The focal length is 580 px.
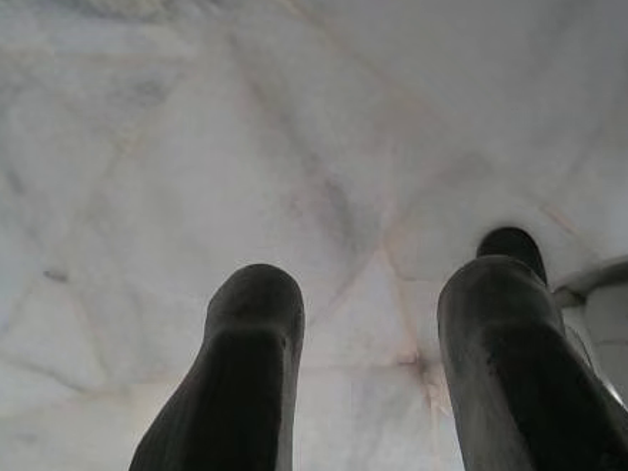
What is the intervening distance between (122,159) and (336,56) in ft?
0.860

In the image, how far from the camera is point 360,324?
2.026ft

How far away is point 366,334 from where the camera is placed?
0.617 metres

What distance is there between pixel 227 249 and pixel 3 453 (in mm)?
391

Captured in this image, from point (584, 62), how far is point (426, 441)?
0.417 m

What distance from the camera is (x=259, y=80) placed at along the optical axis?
0.631 meters

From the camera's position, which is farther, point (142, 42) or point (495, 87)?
point (142, 42)

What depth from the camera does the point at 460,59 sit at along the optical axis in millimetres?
591

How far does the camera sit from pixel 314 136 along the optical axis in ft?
2.030

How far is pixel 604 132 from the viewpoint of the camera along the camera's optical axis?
0.566m

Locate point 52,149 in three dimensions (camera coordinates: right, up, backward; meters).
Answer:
(-0.299, 0.098, -0.680)

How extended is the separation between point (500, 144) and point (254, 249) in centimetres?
27.6

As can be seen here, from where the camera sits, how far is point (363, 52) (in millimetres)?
609

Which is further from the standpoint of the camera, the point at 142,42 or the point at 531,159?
the point at 142,42

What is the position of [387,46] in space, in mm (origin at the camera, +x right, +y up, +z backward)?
(75, 192, -605)

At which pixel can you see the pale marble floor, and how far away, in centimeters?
(84, 142), 67.1 centimeters

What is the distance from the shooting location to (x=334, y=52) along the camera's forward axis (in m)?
0.615
